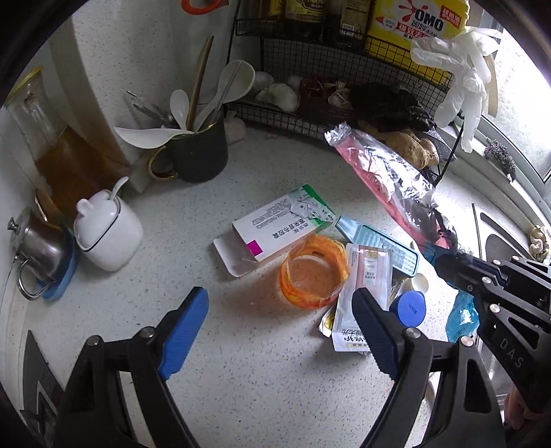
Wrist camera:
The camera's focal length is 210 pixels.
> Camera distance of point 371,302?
The depth of point 371,302 is 0.090 meters.
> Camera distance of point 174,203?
The depth of point 174,203 is 0.258 meters.
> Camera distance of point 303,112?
The depth of point 303,112 is 0.277 meters.
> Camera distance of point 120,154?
The depth of point 120,154 is 0.212 meters.
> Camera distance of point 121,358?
The depth of point 121,358 is 0.052 meters.
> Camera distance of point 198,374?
The depth of point 198,374 is 0.161 meters.
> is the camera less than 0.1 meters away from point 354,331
No.
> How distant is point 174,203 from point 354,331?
A string stretched from point 354,331 to point 174,203 would measure 0.267 meters.
